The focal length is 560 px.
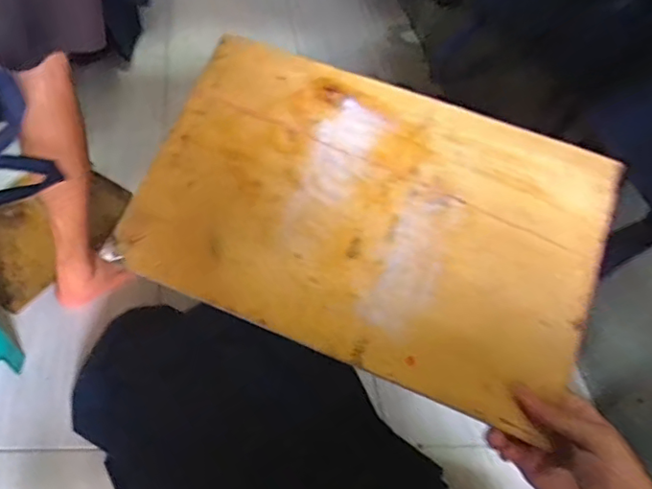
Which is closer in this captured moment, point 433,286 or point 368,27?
point 433,286

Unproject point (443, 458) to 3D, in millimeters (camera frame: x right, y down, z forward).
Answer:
(182, 348, 938)

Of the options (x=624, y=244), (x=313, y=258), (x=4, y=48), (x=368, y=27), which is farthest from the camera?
(x=368, y=27)

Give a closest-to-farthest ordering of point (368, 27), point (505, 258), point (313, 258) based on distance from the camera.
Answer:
point (313, 258)
point (505, 258)
point (368, 27)

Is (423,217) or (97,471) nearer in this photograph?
(423,217)

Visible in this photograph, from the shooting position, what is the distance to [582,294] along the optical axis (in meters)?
0.543

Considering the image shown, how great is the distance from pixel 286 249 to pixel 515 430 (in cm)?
23.5

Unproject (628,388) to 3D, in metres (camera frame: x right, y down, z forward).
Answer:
(0.500, 0.252, 1.069)

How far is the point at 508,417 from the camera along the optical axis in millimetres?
484

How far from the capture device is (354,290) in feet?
1.618

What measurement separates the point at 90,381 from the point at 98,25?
0.552 meters

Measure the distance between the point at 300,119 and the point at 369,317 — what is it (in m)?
0.204

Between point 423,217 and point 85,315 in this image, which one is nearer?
point 423,217

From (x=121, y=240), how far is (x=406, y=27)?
5.328 ft

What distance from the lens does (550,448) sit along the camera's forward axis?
0.479 m

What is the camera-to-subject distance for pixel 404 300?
1.646 feet

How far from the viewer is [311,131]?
1.812 ft

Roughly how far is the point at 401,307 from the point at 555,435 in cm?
15.2

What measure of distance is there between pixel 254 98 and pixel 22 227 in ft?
2.627

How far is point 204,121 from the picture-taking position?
1.746 feet

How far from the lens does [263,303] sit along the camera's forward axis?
0.466m

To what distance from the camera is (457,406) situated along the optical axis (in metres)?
0.474

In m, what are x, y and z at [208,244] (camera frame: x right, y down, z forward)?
(-0.102, 0.000, 0.475)
